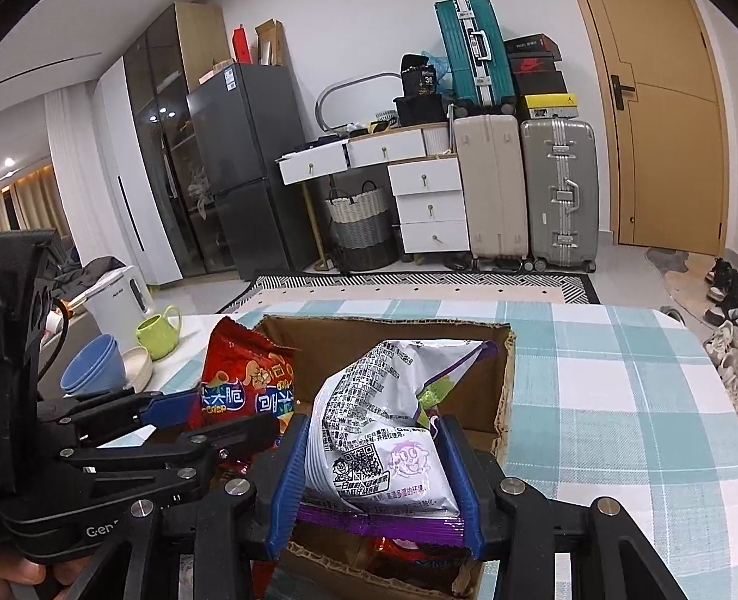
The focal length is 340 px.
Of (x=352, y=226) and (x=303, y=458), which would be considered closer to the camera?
(x=303, y=458)

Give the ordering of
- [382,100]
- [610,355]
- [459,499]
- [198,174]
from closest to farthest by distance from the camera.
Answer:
[459,499] < [610,355] < [382,100] < [198,174]

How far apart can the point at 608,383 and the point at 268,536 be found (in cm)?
33.4

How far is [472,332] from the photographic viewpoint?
209 millimetres

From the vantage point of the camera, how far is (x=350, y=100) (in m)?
1.978

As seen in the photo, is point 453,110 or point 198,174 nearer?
point 453,110

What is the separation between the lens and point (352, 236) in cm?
196.6

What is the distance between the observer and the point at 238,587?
0.128 ft

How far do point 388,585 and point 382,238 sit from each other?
1.974m

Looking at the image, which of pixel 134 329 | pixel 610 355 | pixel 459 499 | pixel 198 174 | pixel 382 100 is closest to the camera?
pixel 459 499

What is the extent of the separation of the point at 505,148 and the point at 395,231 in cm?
88.8

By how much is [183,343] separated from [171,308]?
0.348 feet

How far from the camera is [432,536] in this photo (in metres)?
0.082

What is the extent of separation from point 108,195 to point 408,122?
3.232m

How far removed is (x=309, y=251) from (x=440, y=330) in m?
2.256

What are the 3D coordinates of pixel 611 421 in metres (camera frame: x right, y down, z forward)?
(0.216, 0.100, 0.224)

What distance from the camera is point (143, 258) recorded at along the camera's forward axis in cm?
300.6

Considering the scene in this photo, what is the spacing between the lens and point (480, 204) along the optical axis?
5.236 ft

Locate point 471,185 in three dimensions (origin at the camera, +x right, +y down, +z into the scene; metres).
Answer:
(0.509, -0.588, 1.565)

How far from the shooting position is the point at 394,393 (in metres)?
0.116

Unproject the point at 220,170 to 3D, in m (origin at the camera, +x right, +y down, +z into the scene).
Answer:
(-1.050, -0.956, 2.104)

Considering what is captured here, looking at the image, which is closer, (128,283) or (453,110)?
(128,283)

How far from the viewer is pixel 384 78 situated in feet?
5.967
